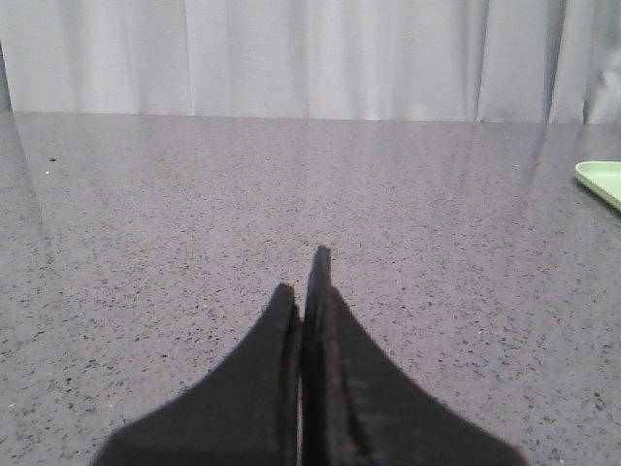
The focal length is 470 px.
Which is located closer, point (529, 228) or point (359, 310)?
point (359, 310)

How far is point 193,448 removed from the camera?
0.055m

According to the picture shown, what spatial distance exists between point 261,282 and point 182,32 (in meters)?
0.540

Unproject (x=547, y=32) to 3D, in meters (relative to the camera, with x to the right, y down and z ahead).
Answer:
(0.339, -0.256, 0.688)

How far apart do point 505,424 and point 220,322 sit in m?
0.147

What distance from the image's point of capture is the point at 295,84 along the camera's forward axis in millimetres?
737

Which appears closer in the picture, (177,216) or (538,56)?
(177,216)

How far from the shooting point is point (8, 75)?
2.447ft

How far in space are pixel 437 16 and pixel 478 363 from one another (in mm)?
586

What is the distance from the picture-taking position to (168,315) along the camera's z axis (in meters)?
0.268

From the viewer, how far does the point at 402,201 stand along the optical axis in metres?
0.432

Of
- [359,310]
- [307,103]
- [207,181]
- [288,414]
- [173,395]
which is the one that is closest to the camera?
[288,414]

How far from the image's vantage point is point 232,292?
0.290m

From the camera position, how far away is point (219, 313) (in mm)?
270

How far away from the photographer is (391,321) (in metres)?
0.264

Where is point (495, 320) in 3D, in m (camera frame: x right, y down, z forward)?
(0.102, 0.061, 0.266)

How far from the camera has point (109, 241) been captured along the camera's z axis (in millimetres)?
353

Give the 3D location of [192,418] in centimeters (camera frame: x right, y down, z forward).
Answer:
(-1.5, 2.7, 6.2)

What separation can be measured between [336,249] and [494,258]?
110 millimetres

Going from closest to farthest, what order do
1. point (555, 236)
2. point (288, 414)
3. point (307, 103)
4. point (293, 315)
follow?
point (288, 414) → point (293, 315) → point (555, 236) → point (307, 103)

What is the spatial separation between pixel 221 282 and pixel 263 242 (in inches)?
2.36

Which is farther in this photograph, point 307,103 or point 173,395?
point 307,103

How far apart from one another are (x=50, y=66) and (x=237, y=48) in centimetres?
29.1
